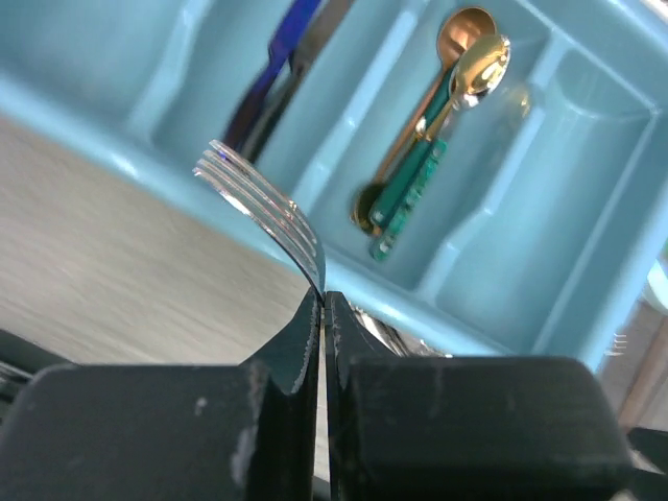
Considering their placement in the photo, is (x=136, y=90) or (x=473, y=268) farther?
(x=473, y=268)

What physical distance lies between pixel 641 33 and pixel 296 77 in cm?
26.4

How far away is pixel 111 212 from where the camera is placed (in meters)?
0.32

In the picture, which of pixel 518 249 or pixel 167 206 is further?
pixel 518 249

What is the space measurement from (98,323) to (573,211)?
1.385 ft

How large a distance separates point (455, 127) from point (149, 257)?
0.28 m

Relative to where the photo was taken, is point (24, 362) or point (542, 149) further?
point (542, 149)

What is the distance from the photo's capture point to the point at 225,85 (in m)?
0.33

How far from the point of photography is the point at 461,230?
311 millimetres

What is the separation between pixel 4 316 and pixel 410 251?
1.064 ft

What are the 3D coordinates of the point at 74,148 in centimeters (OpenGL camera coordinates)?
(-15.0, 6.0, -23.4)

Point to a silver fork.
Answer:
(267,208)

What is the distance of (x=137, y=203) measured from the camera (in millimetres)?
325

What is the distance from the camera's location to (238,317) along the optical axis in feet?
1.13

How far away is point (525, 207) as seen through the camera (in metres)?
0.39

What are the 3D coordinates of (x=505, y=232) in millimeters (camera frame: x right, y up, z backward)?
(161, 19, -385)

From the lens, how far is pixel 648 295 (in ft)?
1.27

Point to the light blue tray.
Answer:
[459,318]

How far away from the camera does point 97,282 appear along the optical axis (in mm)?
322
